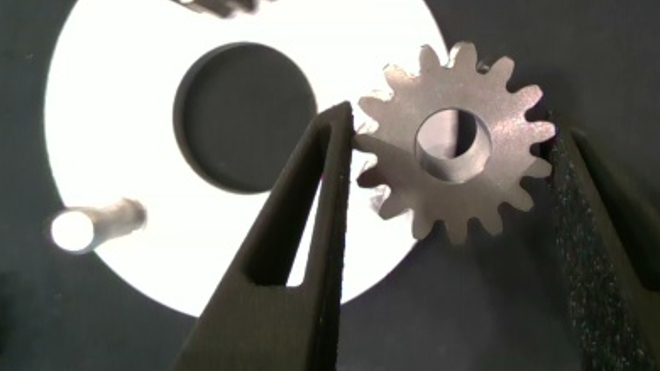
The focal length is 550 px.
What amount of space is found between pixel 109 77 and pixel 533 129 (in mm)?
142

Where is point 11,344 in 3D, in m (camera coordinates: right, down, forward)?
(-0.112, 0.056, 0.216)

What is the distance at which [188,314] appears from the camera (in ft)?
0.64

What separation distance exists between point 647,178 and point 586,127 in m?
0.03

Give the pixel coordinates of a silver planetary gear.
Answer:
(451, 163)

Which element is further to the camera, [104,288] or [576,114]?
[104,288]

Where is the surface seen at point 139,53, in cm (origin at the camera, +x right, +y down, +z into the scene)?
(-6.2, -4.4, 18.6)

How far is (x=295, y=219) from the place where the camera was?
0.317 feet

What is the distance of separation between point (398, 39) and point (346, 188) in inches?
3.40

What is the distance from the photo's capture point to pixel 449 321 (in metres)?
0.19

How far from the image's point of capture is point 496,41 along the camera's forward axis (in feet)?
0.57

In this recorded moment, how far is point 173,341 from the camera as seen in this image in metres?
0.20

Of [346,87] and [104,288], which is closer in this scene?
[346,87]

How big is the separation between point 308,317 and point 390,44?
116 millimetres

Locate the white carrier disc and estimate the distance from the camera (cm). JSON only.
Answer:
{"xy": [114, 56], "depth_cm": 18.7}

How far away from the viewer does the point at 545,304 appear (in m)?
0.18

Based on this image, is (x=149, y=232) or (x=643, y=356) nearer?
(x=643, y=356)

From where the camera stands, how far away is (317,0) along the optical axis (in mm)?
173

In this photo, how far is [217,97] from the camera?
0.19 metres
